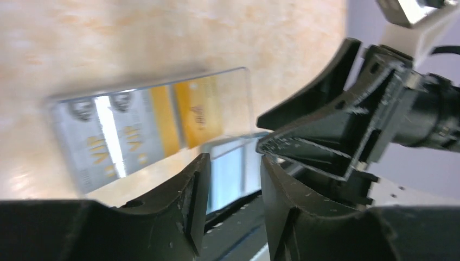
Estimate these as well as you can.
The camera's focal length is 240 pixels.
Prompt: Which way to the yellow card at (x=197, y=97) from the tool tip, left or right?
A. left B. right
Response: A

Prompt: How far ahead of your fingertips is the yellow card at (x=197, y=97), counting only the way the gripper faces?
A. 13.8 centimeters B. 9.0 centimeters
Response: A

